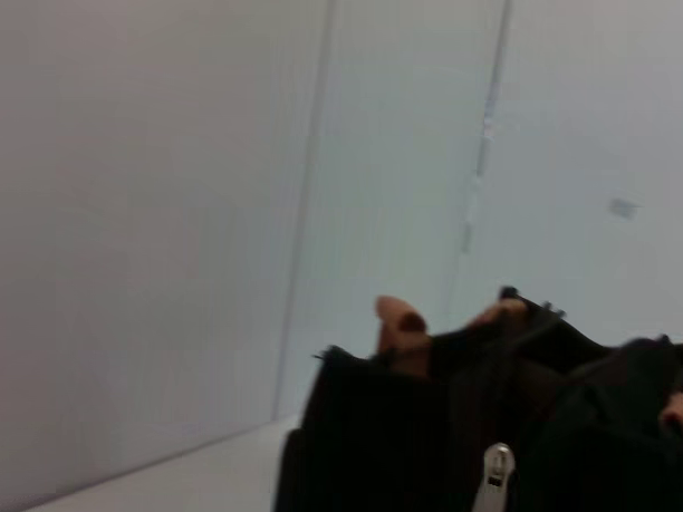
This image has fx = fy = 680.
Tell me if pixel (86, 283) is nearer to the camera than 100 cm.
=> Yes.
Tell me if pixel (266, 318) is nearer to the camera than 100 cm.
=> Yes.
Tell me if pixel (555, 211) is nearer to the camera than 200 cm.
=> Yes.
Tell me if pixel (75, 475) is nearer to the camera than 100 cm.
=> Yes.
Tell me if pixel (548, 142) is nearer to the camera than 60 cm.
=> No.
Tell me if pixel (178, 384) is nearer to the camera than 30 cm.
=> No.
